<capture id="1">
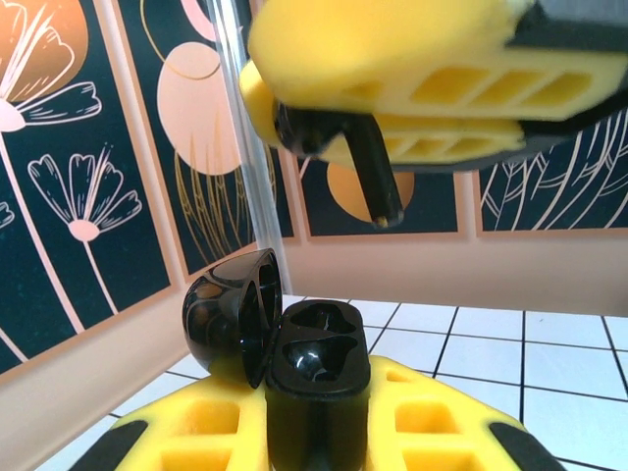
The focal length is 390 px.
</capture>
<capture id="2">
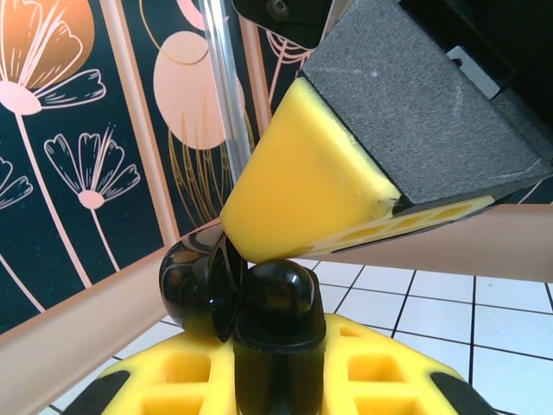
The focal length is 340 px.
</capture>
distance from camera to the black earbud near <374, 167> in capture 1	6.8 centimeters
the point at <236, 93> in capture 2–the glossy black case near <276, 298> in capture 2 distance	80.2 centimeters
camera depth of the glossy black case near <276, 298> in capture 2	7.3 centimeters
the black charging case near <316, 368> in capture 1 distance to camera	7.8 centimeters
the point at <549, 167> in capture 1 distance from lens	60.2 centimeters
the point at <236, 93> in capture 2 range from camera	81.3 centimeters
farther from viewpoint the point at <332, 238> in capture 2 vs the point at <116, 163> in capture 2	the point at <116, 163> in capture 2
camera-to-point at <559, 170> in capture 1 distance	59.7 centimeters
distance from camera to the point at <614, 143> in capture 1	55.5 centimeters
